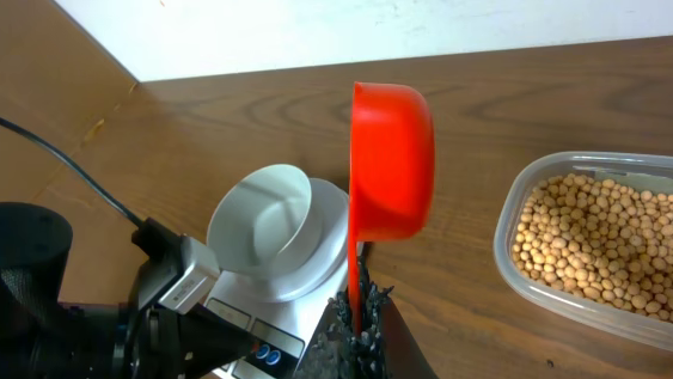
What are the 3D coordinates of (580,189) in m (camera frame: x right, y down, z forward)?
(0.174, 0.000, 0.269)

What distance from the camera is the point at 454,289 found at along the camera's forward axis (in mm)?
330

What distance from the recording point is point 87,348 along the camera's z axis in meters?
0.265

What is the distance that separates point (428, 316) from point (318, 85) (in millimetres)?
412

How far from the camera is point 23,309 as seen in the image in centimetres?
23.2

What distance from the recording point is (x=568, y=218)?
0.256 metres

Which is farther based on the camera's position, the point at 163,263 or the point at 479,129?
the point at 479,129

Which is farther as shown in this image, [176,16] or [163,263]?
[176,16]

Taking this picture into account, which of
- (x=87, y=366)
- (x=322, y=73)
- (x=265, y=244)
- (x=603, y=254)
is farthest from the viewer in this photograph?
(x=322, y=73)

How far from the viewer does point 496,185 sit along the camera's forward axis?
37.0 cm

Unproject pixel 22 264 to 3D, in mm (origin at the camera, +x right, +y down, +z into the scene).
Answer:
(-173, 42, 217)

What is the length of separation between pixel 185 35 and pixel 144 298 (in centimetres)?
62.4

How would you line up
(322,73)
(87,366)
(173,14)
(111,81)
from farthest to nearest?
(111,81) > (173,14) > (322,73) > (87,366)

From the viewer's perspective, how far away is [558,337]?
0.900 ft

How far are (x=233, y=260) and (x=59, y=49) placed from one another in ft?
2.714

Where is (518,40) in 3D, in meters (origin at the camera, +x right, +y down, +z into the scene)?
(0.219, -0.180, 0.457)

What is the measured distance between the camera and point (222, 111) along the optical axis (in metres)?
0.713

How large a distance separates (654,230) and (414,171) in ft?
0.783

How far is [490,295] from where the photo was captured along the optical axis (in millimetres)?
313

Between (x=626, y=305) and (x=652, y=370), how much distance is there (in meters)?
0.058

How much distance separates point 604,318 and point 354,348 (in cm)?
20.3

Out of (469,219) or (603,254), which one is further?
(469,219)

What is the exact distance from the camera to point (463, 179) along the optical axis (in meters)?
0.391
